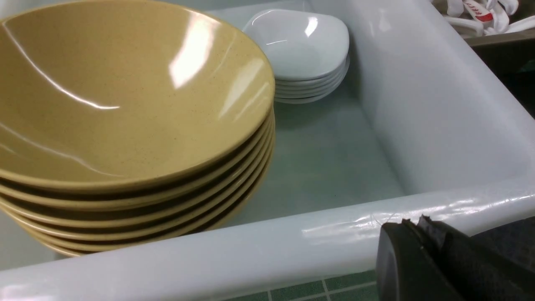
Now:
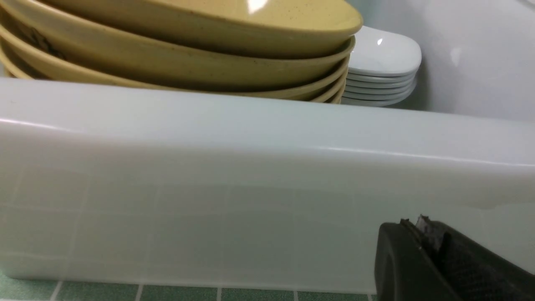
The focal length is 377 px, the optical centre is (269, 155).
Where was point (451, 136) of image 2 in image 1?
[328, 232]
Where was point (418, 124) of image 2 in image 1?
[305, 227]
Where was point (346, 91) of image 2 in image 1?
[285, 94]
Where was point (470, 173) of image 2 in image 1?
[342, 255]
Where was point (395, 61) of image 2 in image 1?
[325, 51]
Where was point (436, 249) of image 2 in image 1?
on the gripper
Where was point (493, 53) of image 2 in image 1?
[400, 49]
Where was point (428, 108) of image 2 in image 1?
[361, 86]
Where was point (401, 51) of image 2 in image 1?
[330, 35]
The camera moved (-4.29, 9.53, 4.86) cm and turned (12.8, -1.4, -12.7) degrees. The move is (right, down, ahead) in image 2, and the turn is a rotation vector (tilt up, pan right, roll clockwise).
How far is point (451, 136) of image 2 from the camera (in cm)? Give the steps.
Match in image 1: (328, 232)
Lens distortion: small
Without the rotation = (328, 232) rotated by (-12.8, 1.4, 12.7) degrees = (313, 339)
Parallax in y = 339 - 136 = 203 px
Pixels from centre = 339 - 155 = 184 px
Depth = (focal length * move down - pixels from centre * move ahead) / parallax = (377 * 9.53 - 184 * 4.86) / 203 = (3592.81 - 894.24) / 203 = 2698.57 / 203 = 13.3 cm
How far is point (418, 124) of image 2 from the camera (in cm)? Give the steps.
Match in image 1: (305, 227)
Lens distortion: small
Without the rotation = (305, 227) rotated by (-12.8, 1.4, 12.7) degrees = (289, 327)
Parallax in y = 327 - 124 = 203 px
Pixels from centre = 327 - 155 = 172 px
Depth = (focal length * move down - pixels from centre * move ahead) / parallax = (377 * 9.53 - 172 * 4.86) / 203 = (3592.81 - 835.92) / 203 = 2756.89 / 203 = 13.6 cm
